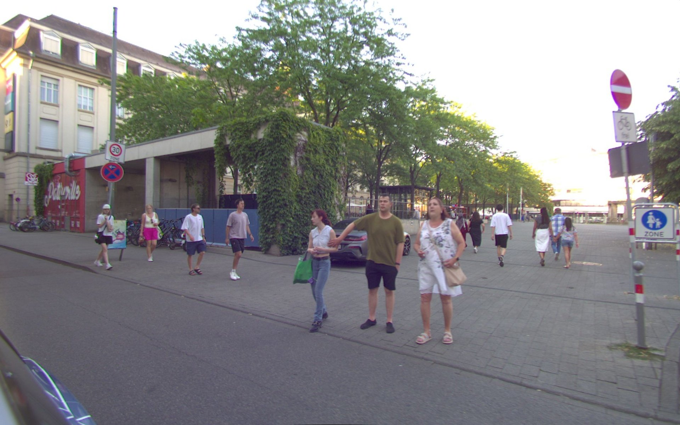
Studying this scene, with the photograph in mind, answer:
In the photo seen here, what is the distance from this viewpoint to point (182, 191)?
19.9m

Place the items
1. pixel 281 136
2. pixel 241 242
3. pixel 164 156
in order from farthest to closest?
pixel 164 156
pixel 281 136
pixel 241 242

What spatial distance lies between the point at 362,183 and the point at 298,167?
40140mm

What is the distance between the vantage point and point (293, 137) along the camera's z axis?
42.0ft

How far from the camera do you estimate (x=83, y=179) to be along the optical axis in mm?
23576

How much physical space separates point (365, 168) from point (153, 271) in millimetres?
36744

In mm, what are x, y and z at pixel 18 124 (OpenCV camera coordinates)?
(-32733, -8771, 36551)

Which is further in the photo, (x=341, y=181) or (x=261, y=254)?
(x=341, y=181)

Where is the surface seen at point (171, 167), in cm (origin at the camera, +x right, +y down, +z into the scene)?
(-896, -235, 1945)

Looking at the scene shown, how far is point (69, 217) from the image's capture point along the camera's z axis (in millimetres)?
25271

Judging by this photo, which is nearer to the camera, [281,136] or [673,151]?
[281,136]

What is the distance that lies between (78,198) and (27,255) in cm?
1300

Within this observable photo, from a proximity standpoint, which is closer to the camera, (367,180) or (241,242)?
(241,242)

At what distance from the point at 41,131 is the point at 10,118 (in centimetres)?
282

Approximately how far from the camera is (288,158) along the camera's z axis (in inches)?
500

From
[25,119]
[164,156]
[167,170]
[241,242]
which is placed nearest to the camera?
[241,242]

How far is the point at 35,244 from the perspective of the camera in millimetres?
16735

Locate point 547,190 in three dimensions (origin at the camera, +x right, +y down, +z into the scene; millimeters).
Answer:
(45546, -4268, 75536)

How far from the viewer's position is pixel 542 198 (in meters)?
70.6

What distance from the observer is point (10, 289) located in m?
7.13

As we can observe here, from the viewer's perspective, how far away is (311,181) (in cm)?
1388

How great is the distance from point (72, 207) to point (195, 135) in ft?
51.7

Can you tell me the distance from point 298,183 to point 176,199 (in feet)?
32.5
